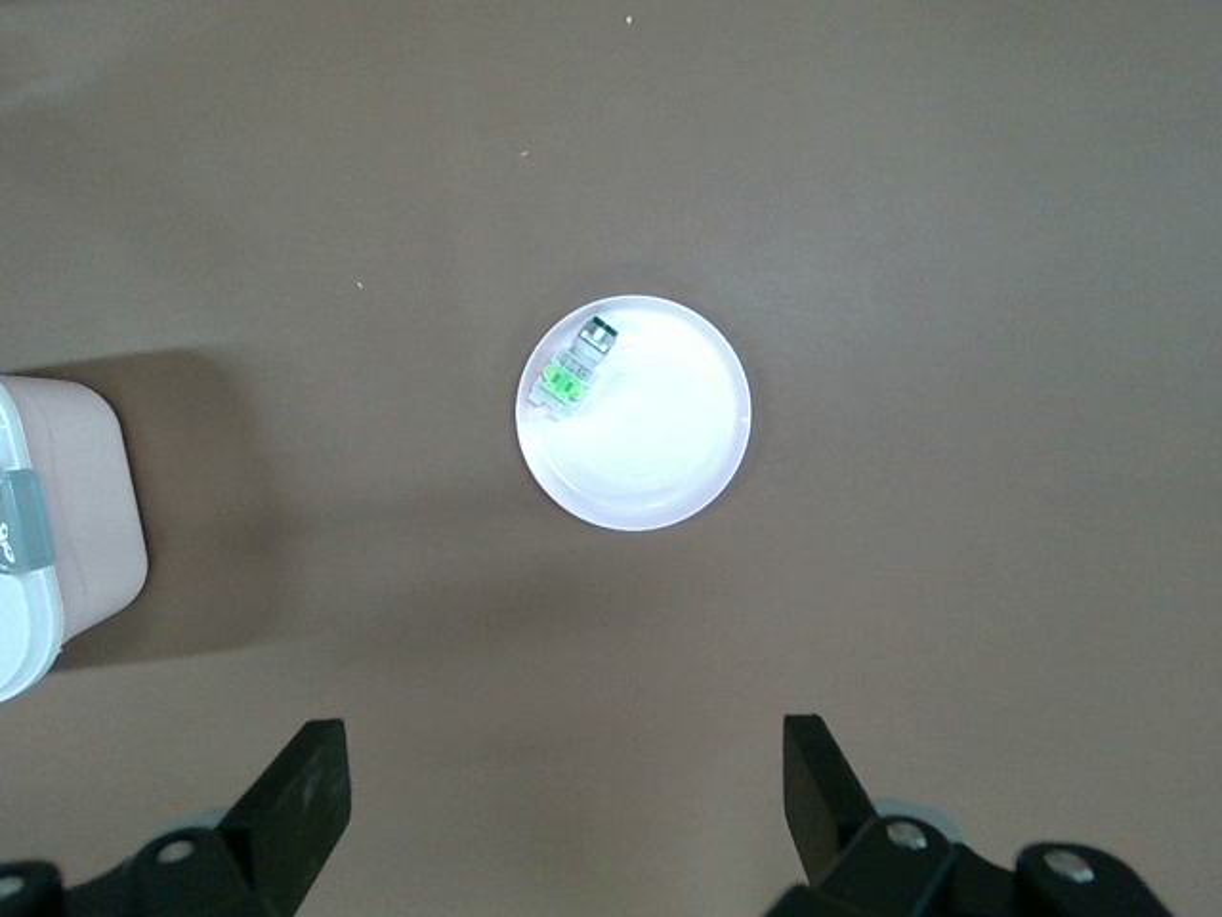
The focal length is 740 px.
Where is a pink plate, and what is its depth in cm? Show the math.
Location: (659, 461)
Edge pixels: (633, 295), (633, 532)
Span in pixels = 532 - 295 = 237 px
Real span: about 18.6 cm
Depth = focal length * real span / span in pixels = 740 * 18.6 / 237 = 58.1 cm
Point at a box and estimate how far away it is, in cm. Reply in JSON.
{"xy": [58, 518], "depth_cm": 50.2}
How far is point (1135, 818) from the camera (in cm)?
61.7
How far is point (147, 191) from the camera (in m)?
0.589
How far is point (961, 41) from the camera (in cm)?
55.4
